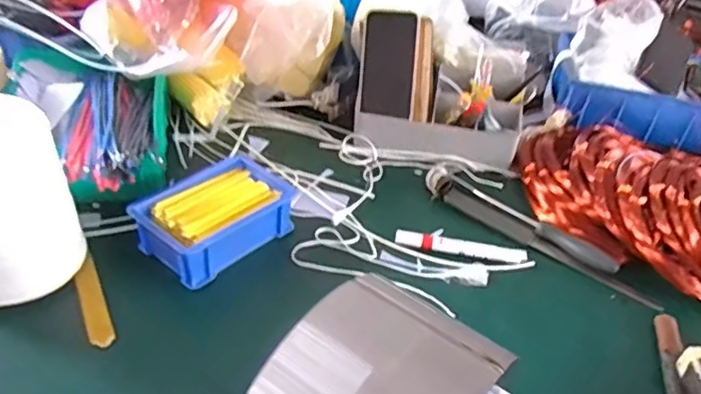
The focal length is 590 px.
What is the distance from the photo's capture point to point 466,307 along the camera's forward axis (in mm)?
607

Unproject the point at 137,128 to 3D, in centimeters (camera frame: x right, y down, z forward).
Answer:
(-22.8, -7.3, 66.5)

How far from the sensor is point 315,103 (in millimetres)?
849

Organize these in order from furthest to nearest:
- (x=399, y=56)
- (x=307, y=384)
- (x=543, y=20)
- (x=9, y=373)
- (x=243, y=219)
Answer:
(x=543, y=20), (x=399, y=56), (x=243, y=219), (x=9, y=373), (x=307, y=384)

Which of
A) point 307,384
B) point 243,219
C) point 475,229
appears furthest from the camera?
point 475,229

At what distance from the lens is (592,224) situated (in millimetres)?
717

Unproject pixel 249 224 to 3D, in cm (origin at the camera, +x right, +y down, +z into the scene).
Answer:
(-10.1, 2.9, 60.9)

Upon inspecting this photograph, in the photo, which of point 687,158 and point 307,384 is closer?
point 307,384

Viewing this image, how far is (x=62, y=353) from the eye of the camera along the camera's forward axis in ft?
1.731

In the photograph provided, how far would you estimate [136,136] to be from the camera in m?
0.643

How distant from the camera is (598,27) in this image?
3.089 ft

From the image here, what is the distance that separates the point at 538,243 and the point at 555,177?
0.135 metres

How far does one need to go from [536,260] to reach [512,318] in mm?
90

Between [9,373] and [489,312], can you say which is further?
[489,312]

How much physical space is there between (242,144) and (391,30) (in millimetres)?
245

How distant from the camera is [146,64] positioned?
730mm

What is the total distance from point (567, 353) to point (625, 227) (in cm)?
19.1

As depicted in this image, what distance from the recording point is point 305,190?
728 millimetres

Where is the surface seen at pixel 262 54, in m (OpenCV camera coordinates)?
(-0.113, -0.186, 0.799)

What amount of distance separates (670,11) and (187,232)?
1261 millimetres

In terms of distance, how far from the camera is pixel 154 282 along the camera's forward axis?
2.003 ft

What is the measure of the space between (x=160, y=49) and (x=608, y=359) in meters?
0.617

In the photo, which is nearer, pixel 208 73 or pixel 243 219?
pixel 243 219
